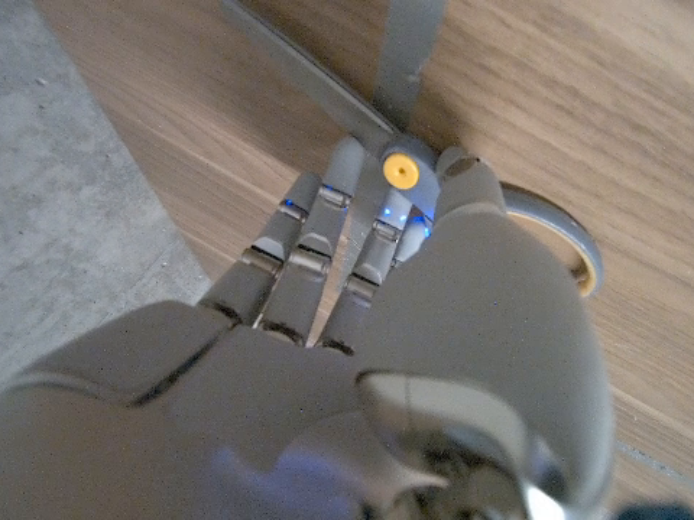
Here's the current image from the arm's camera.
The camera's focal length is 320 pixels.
Compute the depth of pixel (x=409, y=26) in camera coordinates. (in inches) Round it. -> 4 inches.
Is the scissors seen at (x=402, y=171) less than 8.7 inches from the camera? Write "None" for anything that's not in the picture. -> Yes.
Please compute the straight-line distance between pixel (x=545, y=211) and pixel (x=340, y=46). (in inches) Round it. -> 4 inches.
